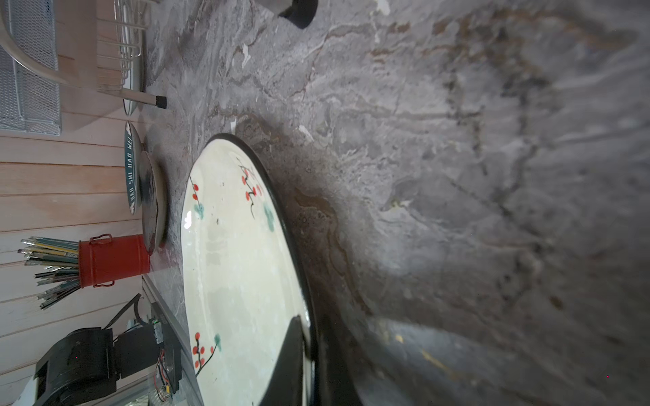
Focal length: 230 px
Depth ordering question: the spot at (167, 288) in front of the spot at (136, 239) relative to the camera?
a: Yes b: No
a
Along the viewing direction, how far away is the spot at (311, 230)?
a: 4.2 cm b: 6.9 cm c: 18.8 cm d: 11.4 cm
d
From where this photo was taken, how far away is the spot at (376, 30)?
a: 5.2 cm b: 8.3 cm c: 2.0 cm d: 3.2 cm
b
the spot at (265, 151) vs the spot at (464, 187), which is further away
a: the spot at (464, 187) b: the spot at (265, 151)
b
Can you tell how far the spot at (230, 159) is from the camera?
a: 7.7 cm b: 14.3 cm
b
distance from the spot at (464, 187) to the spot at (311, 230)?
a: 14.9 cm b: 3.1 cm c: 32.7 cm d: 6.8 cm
d
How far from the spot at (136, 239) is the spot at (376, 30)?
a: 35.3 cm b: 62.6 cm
b
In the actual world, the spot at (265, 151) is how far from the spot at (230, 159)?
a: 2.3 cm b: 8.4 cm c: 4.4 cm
a
